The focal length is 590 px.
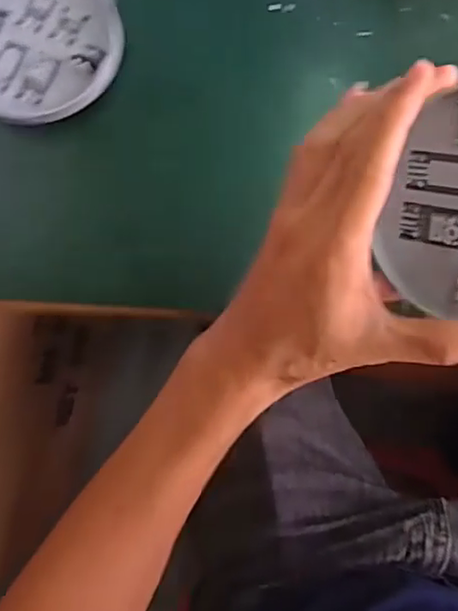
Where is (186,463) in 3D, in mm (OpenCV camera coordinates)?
(-20, 77, 310)

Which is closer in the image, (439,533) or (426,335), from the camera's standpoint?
(426,335)

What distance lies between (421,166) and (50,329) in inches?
24.65

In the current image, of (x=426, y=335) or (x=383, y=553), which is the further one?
(x=383, y=553)

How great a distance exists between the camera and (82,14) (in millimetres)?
366

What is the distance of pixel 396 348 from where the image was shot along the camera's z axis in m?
0.266

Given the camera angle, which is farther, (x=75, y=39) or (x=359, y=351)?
(x=75, y=39)

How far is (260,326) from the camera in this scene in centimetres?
28.9

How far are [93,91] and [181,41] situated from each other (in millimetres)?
176

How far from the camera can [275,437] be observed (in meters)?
0.529

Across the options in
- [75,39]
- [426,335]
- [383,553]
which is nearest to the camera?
[426,335]

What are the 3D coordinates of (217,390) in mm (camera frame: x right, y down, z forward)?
(-5, 41, 305)

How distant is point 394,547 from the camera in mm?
483

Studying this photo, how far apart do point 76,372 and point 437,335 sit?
78.2 centimetres

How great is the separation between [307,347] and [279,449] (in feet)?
0.878

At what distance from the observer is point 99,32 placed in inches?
14.21

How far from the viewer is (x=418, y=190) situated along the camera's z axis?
0.266 m

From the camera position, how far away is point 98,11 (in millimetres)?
361

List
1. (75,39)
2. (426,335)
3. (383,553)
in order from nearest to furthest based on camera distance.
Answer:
(426,335) → (75,39) → (383,553)

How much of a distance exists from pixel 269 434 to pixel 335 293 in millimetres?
297

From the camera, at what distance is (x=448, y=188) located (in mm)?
258

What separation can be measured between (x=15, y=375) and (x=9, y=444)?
8.4 centimetres

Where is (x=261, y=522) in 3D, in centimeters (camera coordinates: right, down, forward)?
(2.8, 17.2, 50.9)
